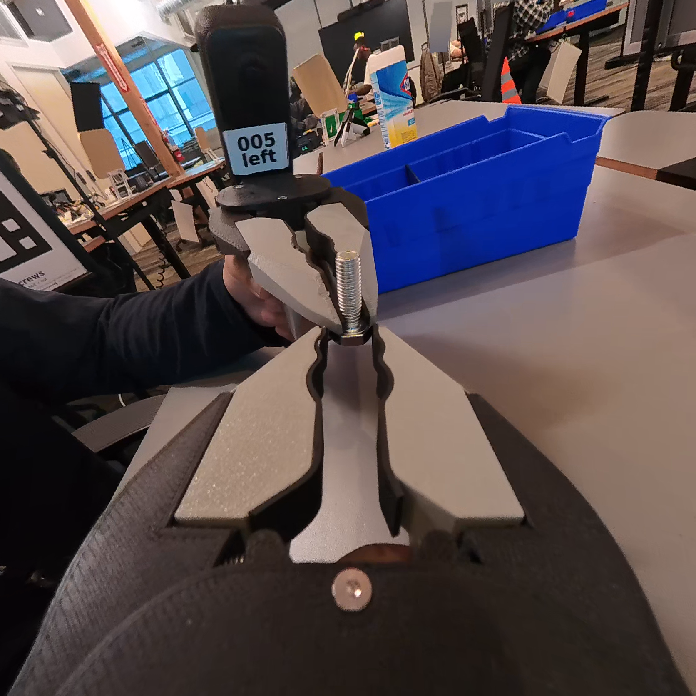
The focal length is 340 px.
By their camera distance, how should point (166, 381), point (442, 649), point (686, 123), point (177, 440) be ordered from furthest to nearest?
point (686, 123)
point (166, 381)
point (177, 440)
point (442, 649)

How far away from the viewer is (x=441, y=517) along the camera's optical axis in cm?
6.3

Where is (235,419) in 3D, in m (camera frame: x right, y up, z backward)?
(-0.029, -0.018, -0.085)

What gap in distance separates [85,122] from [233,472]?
273.1 centimetres

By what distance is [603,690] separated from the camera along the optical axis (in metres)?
0.039

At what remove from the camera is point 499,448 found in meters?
0.077

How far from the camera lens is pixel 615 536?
14.7cm

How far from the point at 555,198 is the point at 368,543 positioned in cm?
33.2

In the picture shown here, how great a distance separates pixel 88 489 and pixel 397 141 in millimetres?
911

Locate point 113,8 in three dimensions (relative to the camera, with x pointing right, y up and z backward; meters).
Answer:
(-2.945, 4.247, -4.372)

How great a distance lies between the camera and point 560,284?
29.4 cm

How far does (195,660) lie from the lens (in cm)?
4.1

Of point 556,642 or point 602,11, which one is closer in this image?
point 556,642

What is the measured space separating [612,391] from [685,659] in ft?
0.418

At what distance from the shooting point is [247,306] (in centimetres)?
29.0

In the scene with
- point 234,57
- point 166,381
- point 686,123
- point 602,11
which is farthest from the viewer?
point 602,11

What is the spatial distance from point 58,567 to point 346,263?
0.388 m

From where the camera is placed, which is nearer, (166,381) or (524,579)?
(524,579)

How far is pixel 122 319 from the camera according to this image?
0.359m

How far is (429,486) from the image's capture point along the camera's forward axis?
2.69 inches

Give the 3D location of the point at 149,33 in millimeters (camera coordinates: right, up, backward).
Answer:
(-2721, 4290, -4758)

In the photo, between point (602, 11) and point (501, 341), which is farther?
point (602, 11)

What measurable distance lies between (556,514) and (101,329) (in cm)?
44.1
